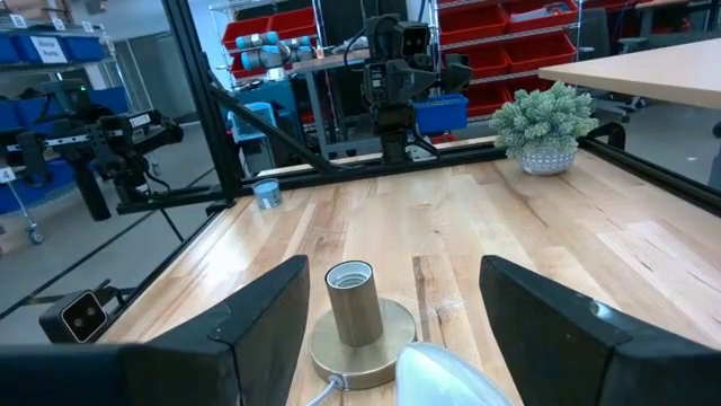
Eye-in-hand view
the brass socket barrel horizontal offset from tool tip	22mm left.
the brass socket barrel range from camera	300mm.
the brass socket barrel vertical misalignment, end effector frame	103mm down.
